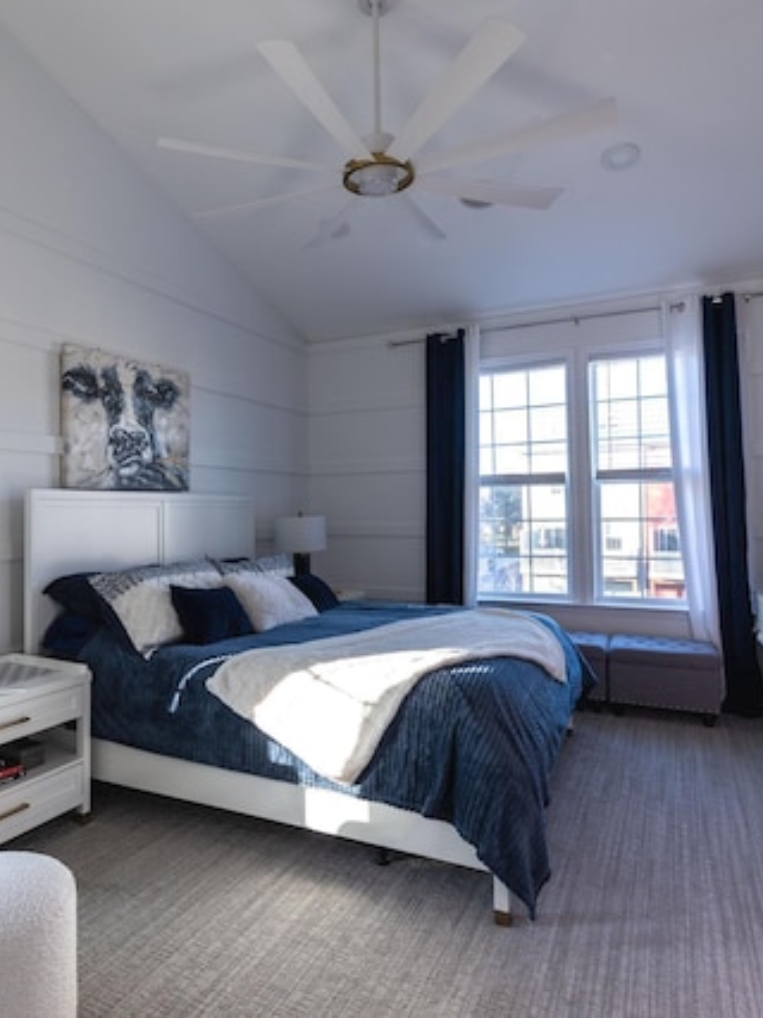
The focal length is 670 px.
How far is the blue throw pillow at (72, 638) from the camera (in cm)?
312.1
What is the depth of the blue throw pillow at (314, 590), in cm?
411.7
